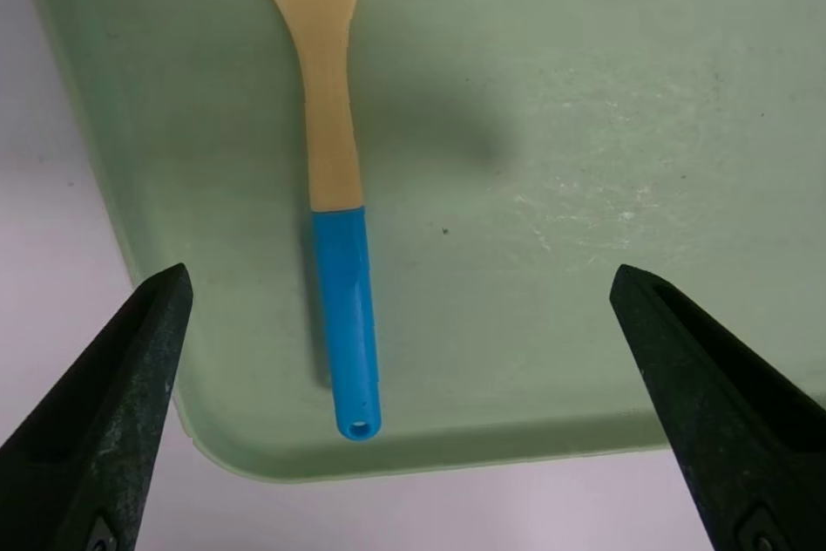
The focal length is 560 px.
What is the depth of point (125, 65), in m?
0.14
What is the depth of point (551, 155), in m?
0.15
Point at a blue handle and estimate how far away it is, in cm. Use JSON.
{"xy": [338, 225], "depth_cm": 14.7}
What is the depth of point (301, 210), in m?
0.16
